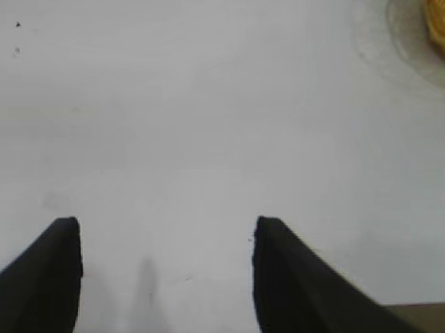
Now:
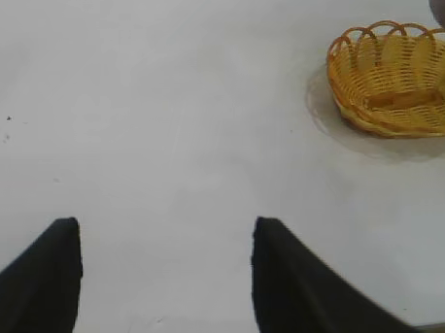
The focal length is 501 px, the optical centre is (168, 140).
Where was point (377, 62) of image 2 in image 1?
out of view
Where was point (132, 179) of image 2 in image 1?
[163, 112]
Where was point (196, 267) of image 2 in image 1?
[232, 225]
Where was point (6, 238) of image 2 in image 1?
[17, 179]
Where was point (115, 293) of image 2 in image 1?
[138, 250]
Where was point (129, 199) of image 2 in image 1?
[159, 138]
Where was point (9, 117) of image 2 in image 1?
[18, 24]
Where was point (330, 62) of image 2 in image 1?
out of view
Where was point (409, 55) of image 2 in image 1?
out of view
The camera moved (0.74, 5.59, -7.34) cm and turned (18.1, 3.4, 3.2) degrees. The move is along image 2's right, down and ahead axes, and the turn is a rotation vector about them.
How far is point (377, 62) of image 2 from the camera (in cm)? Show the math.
Same point in image 1: out of view, so can't triangulate
Estimated depth: about 45.7 cm
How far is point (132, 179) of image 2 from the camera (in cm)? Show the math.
Same point in image 1: (163, 112)
Lens distortion: small
Without the rotation = (163, 112) rotated by (-18.1, -3.4, -3.2) degrees = (135, 275)
Disparity in y = 275 - 179 = 96 px
Pixels from centre = 275 - 140 = 135 px
Depth = (focal length * move down - pixels from centre * move ahead) / disparity = (501 * 5.59 - 135 * (-7.34)) / 96 = (2800.59 - (-990.9)) / 96 = 3791.49 / 96 = 39.5 cm
